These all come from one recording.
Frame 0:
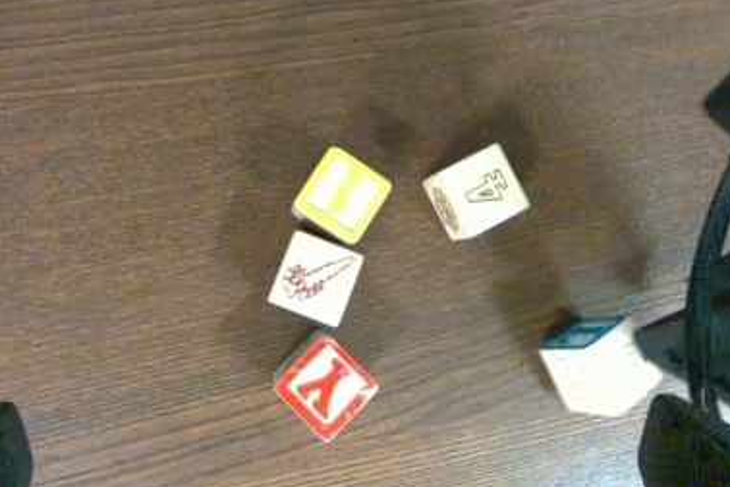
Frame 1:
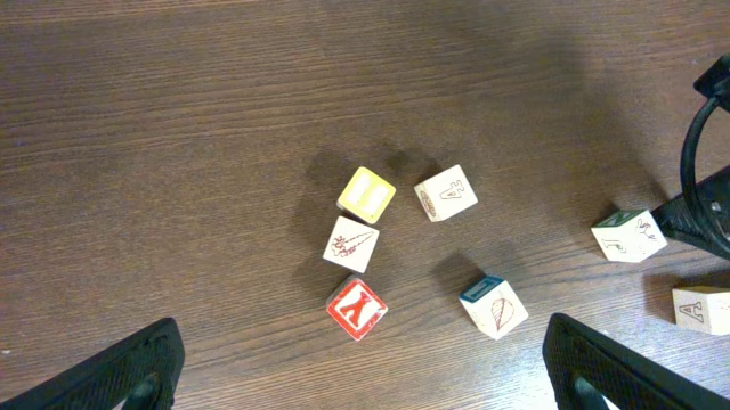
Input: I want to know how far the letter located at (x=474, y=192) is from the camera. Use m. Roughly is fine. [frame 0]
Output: 0.26 meters.
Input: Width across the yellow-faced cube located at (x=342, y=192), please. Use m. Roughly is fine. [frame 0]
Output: 0.03 meters.
